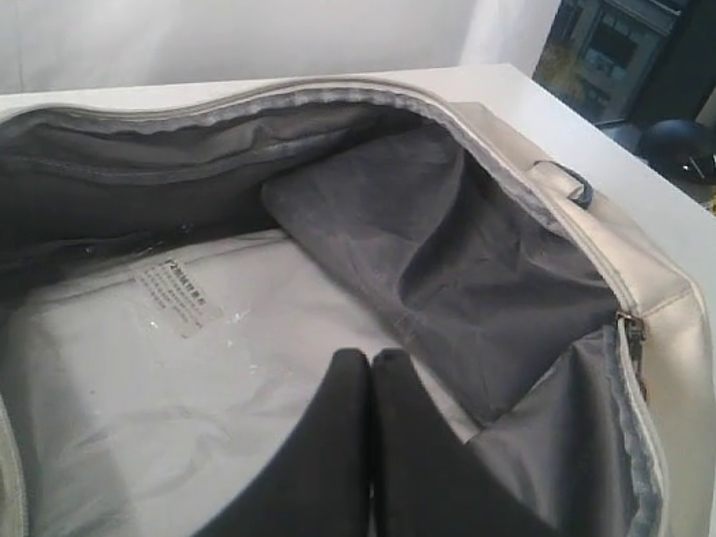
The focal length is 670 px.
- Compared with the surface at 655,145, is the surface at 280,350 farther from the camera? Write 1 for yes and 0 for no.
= 0
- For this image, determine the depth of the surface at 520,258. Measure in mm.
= 422
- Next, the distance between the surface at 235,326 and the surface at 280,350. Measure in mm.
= 32
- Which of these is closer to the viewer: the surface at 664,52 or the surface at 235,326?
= surface at 235,326
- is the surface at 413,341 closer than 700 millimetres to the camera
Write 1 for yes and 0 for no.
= 1
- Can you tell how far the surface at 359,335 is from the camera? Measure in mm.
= 436
